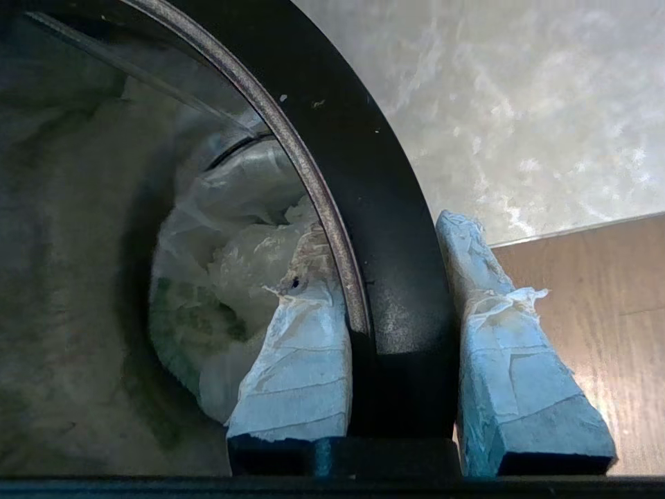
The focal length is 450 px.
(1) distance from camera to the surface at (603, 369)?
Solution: around 23.2 inches
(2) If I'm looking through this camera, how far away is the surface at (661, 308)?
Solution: around 23.4 inches
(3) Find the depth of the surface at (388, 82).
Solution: around 26.5 inches
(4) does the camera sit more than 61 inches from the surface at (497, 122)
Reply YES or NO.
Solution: NO
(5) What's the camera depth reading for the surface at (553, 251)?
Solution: around 24.3 inches
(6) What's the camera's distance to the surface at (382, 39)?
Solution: around 27.0 inches
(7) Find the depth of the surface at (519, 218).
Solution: around 24.7 inches
